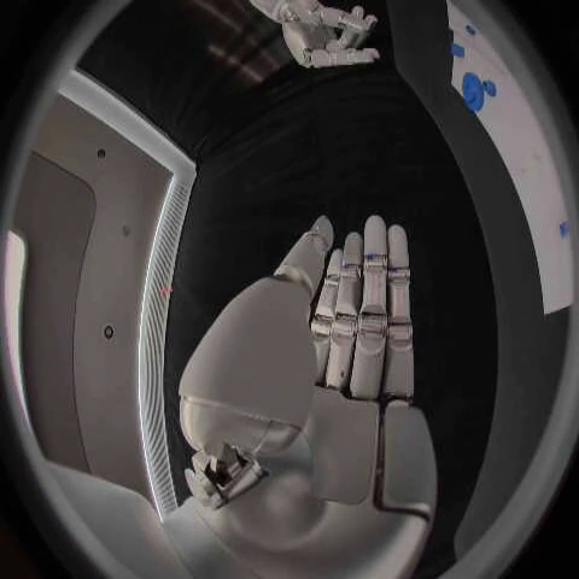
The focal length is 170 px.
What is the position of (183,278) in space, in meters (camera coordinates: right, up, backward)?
(-0.758, 0.066, -1.015)

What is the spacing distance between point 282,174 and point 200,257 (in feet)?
2.179

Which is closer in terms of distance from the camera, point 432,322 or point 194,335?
point 432,322

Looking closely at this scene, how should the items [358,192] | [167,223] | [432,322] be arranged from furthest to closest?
[167,223], [358,192], [432,322]

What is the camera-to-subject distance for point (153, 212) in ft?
3.224

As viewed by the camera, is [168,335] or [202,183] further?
[202,183]

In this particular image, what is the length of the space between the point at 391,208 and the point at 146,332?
1.525 meters

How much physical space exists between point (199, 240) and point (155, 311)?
21.05 inches

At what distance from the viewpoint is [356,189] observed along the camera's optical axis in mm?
611

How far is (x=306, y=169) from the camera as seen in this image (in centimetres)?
76.6

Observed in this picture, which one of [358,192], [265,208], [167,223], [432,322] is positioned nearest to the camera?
[432,322]

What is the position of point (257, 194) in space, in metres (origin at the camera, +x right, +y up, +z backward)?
(-0.193, 0.442, -0.879)

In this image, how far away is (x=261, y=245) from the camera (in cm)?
78.1

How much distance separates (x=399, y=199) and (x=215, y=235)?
1007 mm

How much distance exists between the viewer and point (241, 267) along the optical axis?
2.636 feet

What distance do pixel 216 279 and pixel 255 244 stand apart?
0.283 metres

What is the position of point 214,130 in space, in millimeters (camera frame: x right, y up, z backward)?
(-776, 1289, -1249)

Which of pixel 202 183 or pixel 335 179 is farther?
pixel 202 183

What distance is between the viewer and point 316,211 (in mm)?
683

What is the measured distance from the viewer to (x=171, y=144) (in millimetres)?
1031

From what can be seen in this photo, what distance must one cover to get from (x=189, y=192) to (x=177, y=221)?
11.38 inches

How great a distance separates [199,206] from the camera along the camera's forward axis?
3.759ft

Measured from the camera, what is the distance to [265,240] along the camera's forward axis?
0.774 meters
